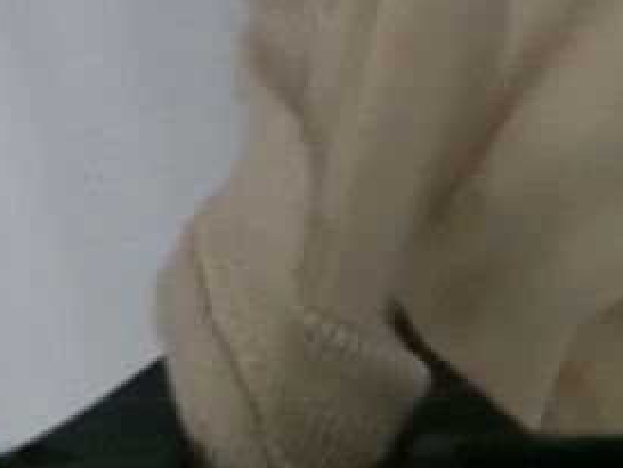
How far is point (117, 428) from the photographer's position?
84 millimetres

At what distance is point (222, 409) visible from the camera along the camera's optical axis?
0.288ft

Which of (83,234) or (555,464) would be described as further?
(83,234)

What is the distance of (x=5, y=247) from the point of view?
1.377 ft

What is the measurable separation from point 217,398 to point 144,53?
30.8 centimetres

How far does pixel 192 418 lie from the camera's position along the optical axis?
86 mm

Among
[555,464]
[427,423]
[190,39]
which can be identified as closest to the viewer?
[555,464]

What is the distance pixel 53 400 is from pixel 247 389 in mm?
350

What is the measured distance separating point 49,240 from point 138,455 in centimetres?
34.9

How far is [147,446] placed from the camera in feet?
0.257

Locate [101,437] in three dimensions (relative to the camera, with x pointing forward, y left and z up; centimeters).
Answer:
(8.1, 1.9, -1.8)

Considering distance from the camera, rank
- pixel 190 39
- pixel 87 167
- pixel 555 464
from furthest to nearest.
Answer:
pixel 87 167
pixel 190 39
pixel 555 464

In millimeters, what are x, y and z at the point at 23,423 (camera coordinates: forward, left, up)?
(424, 133, -88)

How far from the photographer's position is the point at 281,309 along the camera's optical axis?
9.1cm

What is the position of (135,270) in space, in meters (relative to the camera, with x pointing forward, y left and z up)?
(0.389, 0.075, -0.016)

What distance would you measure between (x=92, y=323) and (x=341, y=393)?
33.3cm

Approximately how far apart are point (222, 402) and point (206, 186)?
0.285 m

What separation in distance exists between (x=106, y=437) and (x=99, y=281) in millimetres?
326

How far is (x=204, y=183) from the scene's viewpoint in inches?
14.58

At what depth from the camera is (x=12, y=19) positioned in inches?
15.99

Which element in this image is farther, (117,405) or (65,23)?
(65,23)

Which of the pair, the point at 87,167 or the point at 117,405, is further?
the point at 87,167

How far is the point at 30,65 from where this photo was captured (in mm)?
404
